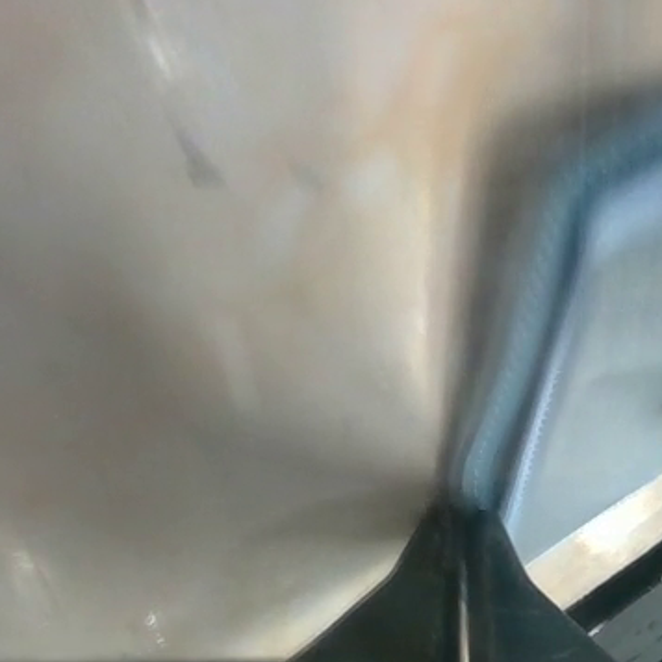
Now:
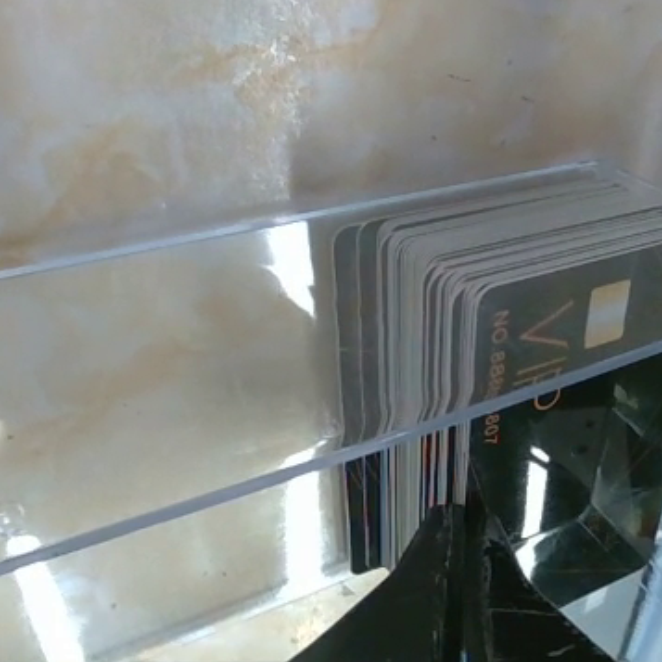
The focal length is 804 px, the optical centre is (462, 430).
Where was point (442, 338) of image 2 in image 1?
moved
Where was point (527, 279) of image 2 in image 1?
moved
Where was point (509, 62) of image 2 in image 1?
out of view
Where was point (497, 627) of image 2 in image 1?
on the gripper
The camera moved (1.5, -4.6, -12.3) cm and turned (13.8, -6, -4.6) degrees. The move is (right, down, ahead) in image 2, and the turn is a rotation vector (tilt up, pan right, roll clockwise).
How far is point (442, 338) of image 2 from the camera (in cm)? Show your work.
In image 1: it moved, so can't triangulate
Depth ≈ 12.8 cm
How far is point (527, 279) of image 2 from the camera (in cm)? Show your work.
In image 1: it moved, so can't triangulate
Depth ≈ 12.4 cm
